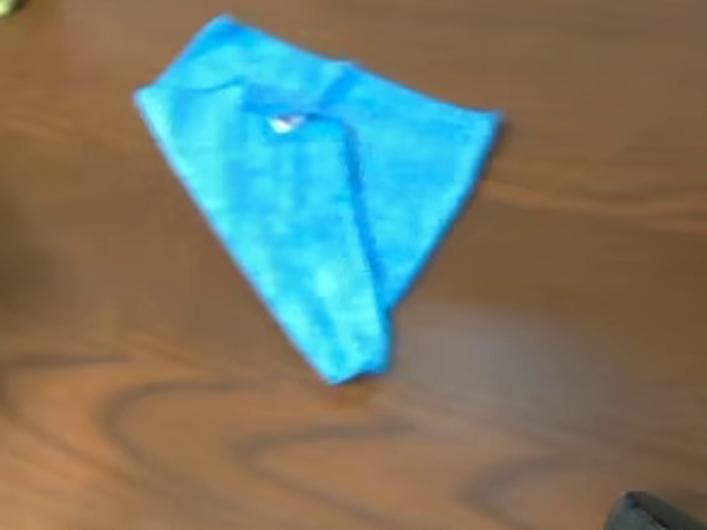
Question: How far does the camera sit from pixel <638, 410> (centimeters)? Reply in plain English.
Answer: The camera is separated from pixel <638, 410> by 48.9 centimeters.

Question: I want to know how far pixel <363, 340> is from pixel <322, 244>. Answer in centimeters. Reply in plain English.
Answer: The distance from pixel <363, 340> to pixel <322, 244> is 8.3 centimeters.

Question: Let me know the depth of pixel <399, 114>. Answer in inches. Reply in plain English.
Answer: Pixel <399, 114> has a depth from the camera of 24.9 inches.

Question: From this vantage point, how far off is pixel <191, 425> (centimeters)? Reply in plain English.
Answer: From the lens, pixel <191, 425> is about 49.2 centimeters away.

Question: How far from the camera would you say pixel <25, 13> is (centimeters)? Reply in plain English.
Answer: Pixel <25, 13> is at a depth of 75.2 centimeters.

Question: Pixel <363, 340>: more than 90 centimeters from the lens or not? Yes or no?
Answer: No

